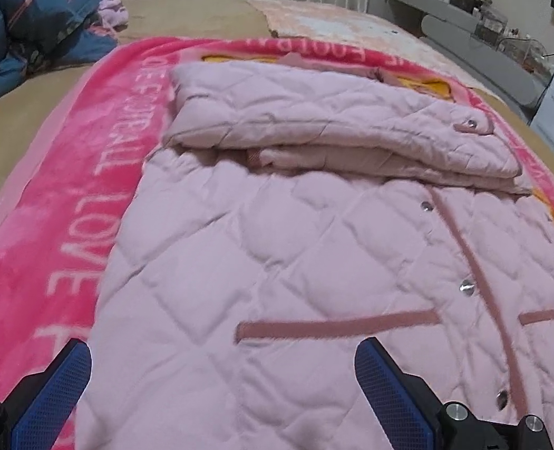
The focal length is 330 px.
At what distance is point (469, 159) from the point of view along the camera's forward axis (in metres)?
0.330

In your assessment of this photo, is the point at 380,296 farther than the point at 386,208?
No

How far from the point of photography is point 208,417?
0.140 meters

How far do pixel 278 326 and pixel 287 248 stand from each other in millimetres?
64

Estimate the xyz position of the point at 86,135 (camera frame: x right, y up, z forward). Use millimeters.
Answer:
(-248, 127, 369)

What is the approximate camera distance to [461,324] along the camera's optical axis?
202 millimetres

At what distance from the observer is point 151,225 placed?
222mm

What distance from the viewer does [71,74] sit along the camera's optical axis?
53.3 cm

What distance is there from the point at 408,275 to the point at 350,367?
0.094 metres

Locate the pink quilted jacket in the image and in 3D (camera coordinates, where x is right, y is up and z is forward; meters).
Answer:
(273, 287), at (-0.002, -0.040, 0.204)

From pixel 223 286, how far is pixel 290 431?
0.096 metres

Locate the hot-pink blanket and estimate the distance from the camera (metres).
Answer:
[21, 255], 0.220 metres

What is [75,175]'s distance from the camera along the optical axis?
308mm

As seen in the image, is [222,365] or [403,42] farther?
[403,42]

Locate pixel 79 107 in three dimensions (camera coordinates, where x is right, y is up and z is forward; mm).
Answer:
(-296, 193, 415)

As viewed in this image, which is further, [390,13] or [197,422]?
[390,13]

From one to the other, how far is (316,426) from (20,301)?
23.1 centimetres

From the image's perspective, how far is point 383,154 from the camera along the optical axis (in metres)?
0.313

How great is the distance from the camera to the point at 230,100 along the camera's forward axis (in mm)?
320
